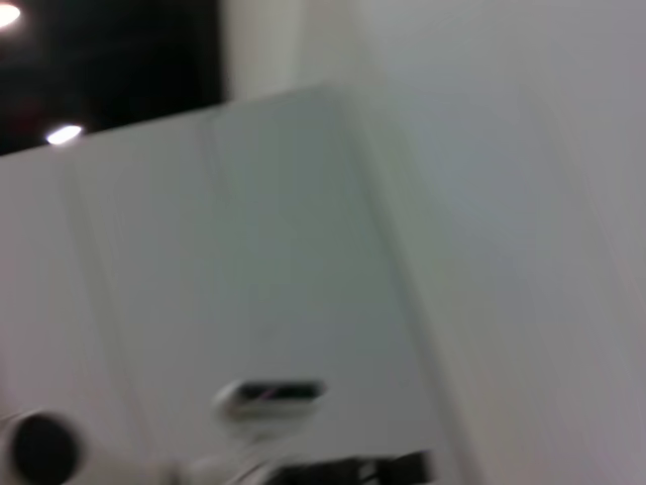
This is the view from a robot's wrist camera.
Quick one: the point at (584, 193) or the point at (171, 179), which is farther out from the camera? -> point at (171, 179)
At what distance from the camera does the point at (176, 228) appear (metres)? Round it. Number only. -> 1.4
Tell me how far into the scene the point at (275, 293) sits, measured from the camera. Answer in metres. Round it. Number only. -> 1.4
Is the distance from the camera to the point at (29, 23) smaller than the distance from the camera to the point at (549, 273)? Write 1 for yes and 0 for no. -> 0
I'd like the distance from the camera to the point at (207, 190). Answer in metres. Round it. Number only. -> 1.4
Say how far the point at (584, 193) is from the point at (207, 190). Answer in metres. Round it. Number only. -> 1.0
